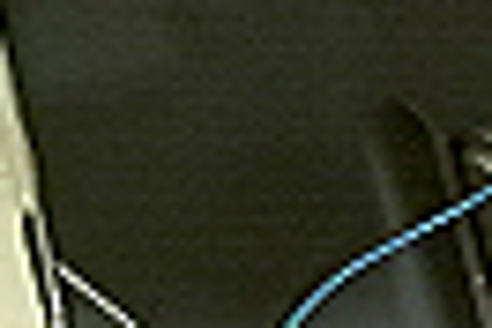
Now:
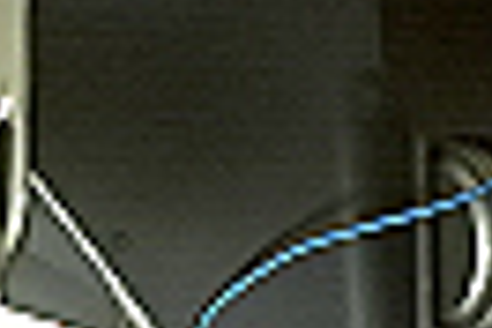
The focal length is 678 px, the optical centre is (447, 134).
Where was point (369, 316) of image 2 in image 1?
[430, 326]
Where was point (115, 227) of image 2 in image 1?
[156, 296]
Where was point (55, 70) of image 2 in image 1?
[60, 157]
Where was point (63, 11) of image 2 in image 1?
[53, 97]
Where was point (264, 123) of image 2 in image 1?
[277, 156]
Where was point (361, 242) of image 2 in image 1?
[404, 253]
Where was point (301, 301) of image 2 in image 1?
[357, 327]
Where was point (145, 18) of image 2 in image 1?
[134, 82]
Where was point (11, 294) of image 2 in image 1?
out of view
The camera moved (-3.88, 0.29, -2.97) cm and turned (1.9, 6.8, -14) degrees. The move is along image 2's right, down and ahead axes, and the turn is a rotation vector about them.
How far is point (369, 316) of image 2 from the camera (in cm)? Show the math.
Match in image 1: (430, 326)
Lens distortion: small
With the camera's turn undone = (430, 326) rotated by (-1.9, -6.8, 14) degrees = (299, 333)
Parallax in x = 299 - 369 = -70 px
Pixels from centre = 299 - 447 = -148 px
Depth = (focal length * move right - pixels from centre * move ahead) / parallax = (678 * (-3.88) - (-148) * (-2.97)) / (-70) = (-2630.64 - 439.56) / (-70) = -3070.2 / (-70) = 43.9 cm
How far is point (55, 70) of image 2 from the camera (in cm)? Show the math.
Match in image 1: (60, 157)
Lens distortion: small
With the camera's turn undone = (60, 157) rotated by (-1.9, -6.8, 14) degrees = (-50, 70)
Parallax in x = -50 - 55 = -105 px
Pixels from centre = -50 - 447 = -497 px
Depth = (focal length * move right - pixels from centre * move ahead) / parallax = (678 * (-3.88) - (-497) * (-2.97)) / (-105) = (-2630.64 - 1476.09) / (-105) = -4106.73 / (-105) = 39.1 cm
